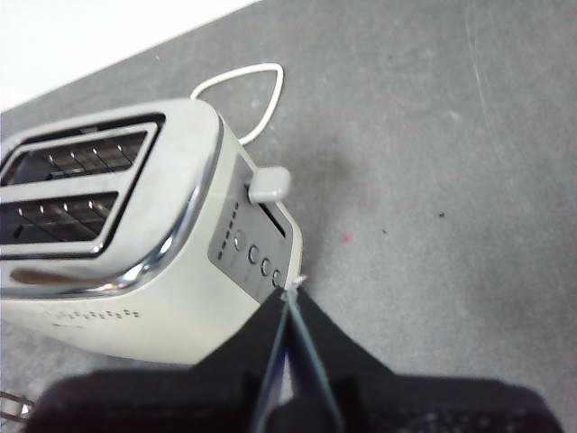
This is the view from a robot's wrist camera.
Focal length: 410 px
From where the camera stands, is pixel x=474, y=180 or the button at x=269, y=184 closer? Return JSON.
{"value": "button at x=269, y=184"}

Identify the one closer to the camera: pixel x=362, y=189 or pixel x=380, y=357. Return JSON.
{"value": "pixel x=380, y=357"}

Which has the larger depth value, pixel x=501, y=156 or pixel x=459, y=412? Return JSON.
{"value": "pixel x=501, y=156"}

